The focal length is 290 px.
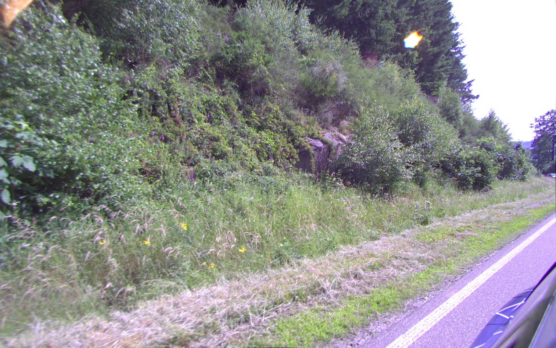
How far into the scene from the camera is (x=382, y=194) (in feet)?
33.7

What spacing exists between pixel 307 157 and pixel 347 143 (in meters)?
1.84

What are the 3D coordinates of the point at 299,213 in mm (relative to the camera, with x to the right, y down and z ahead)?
(618, 1009, 7000)

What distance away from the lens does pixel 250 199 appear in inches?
262

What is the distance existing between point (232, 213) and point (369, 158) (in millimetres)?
6059

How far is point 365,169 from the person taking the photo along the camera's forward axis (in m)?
10.8

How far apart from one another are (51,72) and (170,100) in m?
4.00

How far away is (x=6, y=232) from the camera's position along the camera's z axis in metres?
3.72

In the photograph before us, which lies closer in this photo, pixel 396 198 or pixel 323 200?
pixel 323 200

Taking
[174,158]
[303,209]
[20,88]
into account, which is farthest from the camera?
[303,209]

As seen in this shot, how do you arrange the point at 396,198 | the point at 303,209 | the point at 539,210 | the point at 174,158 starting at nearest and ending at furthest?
1. the point at 174,158
2. the point at 303,209
3. the point at 396,198
4. the point at 539,210

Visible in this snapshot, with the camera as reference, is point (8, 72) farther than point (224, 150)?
No

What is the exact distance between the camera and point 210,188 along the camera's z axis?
6649 millimetres

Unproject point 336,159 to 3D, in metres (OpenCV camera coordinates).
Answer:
(2.29, -0.40, 10.60)

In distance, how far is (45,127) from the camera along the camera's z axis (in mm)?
4746

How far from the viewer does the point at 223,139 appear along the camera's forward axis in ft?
28.0

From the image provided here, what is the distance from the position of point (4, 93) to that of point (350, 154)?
9853mm

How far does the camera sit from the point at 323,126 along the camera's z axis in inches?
475

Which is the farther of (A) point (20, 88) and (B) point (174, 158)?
(B) point (174, 158)

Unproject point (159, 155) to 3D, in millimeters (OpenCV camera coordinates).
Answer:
(-2719, -352, 6804)

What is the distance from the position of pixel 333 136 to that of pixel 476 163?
31.3 ft

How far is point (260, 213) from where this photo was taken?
6642mm

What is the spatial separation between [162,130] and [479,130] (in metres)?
33.5
